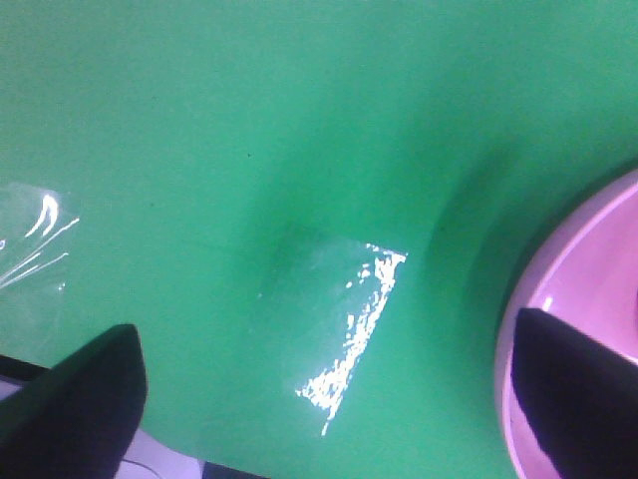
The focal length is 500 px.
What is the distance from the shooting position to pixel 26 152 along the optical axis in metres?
0.197

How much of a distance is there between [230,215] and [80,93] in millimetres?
74

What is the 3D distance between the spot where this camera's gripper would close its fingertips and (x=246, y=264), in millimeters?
105

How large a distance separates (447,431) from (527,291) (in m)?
0.078

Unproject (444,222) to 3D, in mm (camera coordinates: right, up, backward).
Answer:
(56, 0, -224)

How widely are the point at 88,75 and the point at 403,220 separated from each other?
0.141 meters

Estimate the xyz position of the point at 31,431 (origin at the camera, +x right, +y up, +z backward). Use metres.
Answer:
(-0.045, -0.033, -0.078)

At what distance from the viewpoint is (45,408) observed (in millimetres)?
82

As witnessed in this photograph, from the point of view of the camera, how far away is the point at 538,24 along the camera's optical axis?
0.206 meters

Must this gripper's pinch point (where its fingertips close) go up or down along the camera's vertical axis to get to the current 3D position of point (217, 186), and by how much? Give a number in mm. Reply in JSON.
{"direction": "up", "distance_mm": 46}

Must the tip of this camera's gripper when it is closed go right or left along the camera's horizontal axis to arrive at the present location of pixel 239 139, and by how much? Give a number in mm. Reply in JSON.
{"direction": "left", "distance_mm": 33}

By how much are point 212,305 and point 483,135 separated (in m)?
0.139

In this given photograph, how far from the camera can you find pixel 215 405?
232mm

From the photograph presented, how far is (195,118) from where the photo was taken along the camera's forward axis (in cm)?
20.1

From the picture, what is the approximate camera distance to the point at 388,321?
23.2cm

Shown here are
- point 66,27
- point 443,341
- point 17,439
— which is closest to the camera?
point 17,439

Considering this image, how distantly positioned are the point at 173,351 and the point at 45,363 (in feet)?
0.464

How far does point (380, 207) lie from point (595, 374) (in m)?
0.132

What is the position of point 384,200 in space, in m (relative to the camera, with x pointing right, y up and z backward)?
(0.028, 0.009, -0.219)

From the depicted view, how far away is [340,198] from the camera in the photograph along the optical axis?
0.217 meters

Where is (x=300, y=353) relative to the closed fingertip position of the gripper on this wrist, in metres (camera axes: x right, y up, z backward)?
(-0.009, -0.030, -0.111)

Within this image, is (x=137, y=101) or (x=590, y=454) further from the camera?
(x=137, y=101)

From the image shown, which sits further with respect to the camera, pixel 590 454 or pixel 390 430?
pixel 390 430

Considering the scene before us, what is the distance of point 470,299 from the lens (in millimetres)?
234

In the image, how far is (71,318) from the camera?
21.8 cm

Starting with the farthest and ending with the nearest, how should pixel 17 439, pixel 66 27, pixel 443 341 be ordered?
pixel 443 341, pixel 66 27, pixel 17 439

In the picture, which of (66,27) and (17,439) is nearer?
(17,439)
